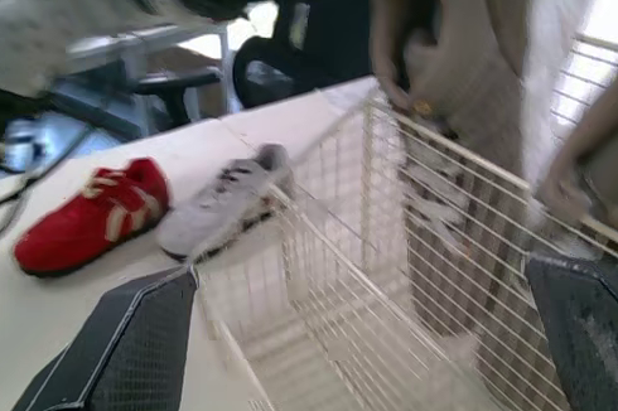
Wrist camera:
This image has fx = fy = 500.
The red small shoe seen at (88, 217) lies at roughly 19 inches from the camera.
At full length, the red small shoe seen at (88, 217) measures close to 6 inches.
